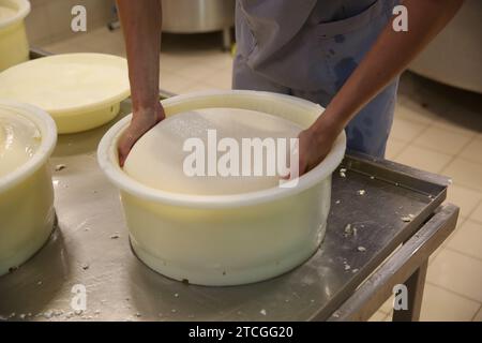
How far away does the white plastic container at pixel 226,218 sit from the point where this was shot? 1.57 m
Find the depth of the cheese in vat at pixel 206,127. 1.76 m
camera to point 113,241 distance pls 1.79 m
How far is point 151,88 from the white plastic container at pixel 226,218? 0.44 m
